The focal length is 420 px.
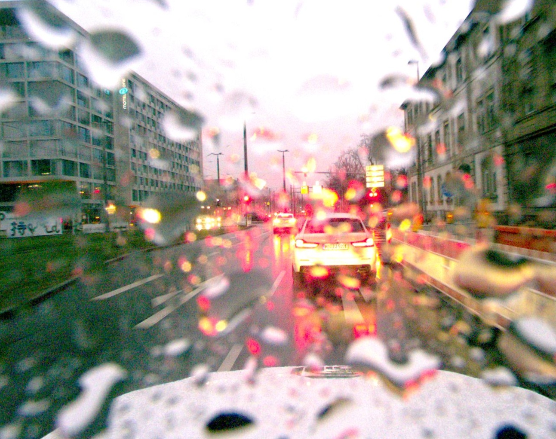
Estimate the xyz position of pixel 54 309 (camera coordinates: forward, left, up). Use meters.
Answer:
(7.41, 3.66, -1.47)

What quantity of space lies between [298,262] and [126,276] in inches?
190

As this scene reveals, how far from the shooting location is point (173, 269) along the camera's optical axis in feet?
38.0

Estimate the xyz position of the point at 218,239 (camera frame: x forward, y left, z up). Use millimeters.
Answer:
(24279, 3239, -1127)

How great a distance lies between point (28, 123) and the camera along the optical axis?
6959 centimetres

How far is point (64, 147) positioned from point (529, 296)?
76702mm

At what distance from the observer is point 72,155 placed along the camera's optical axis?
238 ft

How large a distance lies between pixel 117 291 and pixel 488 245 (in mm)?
6897

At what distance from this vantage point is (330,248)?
317 inches

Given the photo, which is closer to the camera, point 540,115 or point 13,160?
point 540,115

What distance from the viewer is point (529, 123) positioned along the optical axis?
692 inches

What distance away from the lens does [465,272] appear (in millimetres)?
5559

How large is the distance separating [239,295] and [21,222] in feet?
171

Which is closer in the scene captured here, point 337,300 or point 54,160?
point 337,300

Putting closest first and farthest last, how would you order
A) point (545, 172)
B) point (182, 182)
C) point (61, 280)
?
point (61, 280) < point (545, 172) < point (182, 182)

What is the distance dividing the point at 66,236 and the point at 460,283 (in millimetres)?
39980

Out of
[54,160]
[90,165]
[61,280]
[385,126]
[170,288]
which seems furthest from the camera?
[90,165]

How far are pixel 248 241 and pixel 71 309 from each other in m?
3.06

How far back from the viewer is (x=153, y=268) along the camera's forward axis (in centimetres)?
1188

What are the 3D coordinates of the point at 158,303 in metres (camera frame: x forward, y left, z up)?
(7.44, 2.00, -1.41)

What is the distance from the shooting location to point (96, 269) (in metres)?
11.8

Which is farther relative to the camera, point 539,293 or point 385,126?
point 385,126

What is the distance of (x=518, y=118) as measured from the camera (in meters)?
18.4
